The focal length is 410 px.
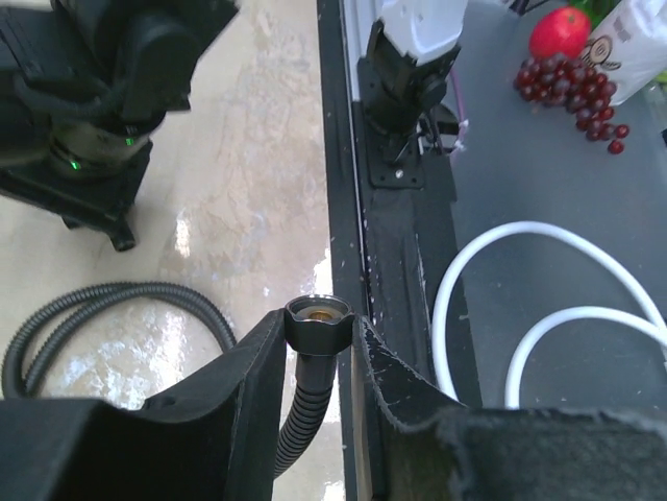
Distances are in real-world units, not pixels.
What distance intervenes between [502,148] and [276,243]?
1.113ft

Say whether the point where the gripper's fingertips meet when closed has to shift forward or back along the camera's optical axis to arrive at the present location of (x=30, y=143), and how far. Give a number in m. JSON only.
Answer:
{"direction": "forward", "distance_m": 0.066}

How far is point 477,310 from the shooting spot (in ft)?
1.503

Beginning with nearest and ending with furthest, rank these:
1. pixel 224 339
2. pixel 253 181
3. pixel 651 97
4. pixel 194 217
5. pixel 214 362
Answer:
1. pixel 214 362
2. pixel 224 339
3. pixel 194 217
4. pixel 253 181
5. pixel 651 97

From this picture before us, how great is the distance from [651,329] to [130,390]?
575 millimetres

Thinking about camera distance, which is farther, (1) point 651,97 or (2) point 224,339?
(1) point 651,97

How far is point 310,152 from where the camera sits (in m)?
0.492

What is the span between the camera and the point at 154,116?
0.791ft

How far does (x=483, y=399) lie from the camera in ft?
1.391

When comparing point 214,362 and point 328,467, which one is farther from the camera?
point 328,467

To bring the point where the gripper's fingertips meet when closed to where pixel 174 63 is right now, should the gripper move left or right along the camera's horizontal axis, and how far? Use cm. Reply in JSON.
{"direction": "left", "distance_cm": 7.4}

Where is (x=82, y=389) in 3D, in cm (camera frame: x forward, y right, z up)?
(35.3, -22.6, -11.9)

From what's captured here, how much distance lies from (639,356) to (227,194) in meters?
0.519

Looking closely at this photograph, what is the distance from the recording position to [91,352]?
1.197ft

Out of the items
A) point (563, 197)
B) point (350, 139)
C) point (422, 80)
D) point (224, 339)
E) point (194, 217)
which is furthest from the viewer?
point (563, 197)

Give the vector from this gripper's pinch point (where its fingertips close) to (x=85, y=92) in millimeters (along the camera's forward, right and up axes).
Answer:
(58, -122, 107)

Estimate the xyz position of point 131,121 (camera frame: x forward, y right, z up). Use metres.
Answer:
(0.233, -0.120, 0.076)

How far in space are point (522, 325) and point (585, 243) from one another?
0.147 m

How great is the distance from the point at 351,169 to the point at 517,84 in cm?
28.5

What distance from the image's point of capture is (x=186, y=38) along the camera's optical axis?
0.191 meters

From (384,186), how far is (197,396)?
0.433 metres

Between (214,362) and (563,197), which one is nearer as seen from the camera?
(214,362)

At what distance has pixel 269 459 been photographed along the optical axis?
10.8 centimetres

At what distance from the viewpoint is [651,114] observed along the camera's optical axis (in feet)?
2.137

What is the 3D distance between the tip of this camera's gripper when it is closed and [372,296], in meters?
0.297

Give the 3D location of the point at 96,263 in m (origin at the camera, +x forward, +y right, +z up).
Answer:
(0.392, -0.237, -0.009)

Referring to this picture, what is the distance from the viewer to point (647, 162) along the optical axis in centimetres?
61.1
